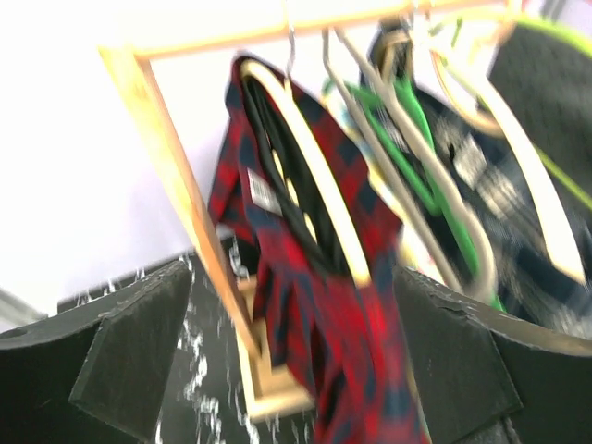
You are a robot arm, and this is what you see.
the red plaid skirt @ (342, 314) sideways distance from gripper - right: 34 mm
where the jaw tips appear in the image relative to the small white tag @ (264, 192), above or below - below
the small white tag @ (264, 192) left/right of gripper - left
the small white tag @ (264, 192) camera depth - 341 mm
